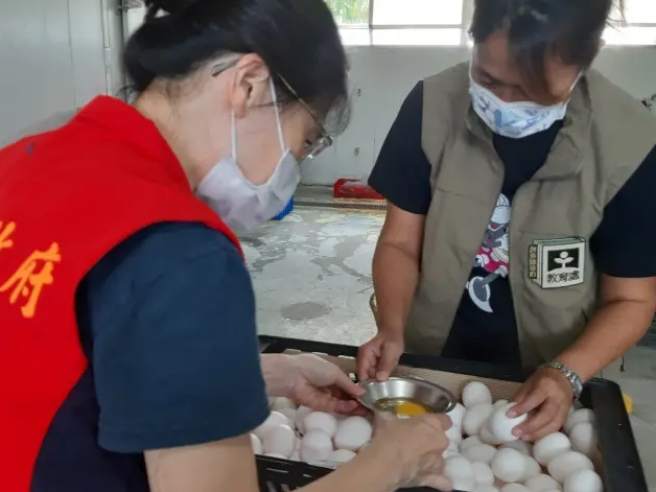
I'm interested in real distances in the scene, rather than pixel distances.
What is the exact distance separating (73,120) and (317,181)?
573 centimetres

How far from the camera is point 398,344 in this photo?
120 cm

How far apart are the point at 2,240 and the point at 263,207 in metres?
0.30

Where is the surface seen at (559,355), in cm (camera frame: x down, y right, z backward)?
(19, 40, -119)

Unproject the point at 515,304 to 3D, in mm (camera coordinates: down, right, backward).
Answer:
(108, 344, -1253)

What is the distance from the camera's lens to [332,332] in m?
3.20

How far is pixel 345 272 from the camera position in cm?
408

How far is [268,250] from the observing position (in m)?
4.48

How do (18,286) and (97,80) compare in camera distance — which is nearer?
(18,286)

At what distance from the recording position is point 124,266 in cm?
49

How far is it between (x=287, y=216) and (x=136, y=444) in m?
4.96

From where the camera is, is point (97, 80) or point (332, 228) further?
point (332, 228)

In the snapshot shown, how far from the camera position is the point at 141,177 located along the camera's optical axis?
21.0 inches

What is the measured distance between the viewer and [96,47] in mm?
3773

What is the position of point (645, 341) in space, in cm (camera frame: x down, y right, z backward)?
(40, 135, -292)

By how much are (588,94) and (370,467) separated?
0.78 meters

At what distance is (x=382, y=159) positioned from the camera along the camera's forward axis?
4.42ft

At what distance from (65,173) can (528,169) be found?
92cm

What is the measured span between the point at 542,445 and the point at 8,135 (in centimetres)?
273

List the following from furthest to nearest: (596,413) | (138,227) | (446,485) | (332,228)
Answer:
(332,228)
(596,413)
(446,485)
(138,227)

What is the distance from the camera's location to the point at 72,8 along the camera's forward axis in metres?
3.48

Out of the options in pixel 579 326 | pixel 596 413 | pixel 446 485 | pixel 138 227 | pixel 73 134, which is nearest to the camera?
pixel 138 227

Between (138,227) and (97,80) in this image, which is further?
(97,80)
